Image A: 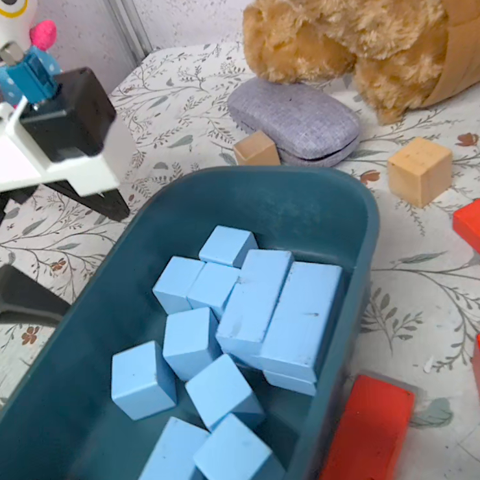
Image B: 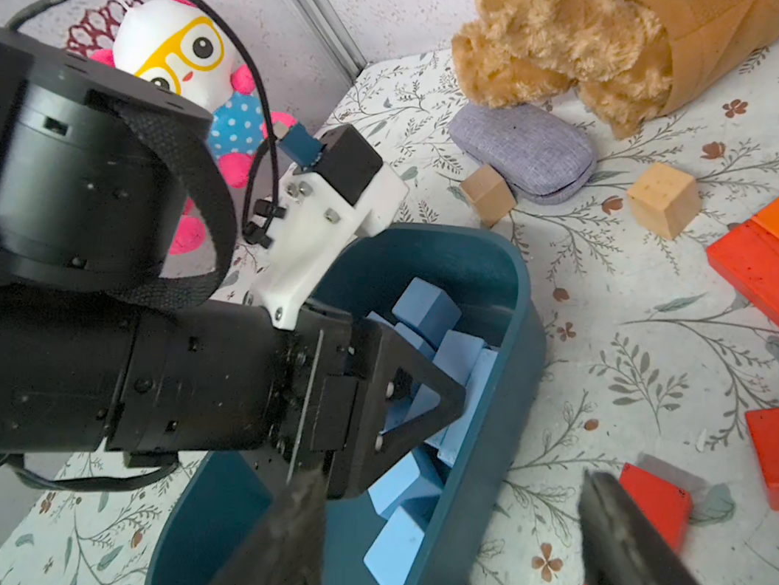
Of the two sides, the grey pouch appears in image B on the right.
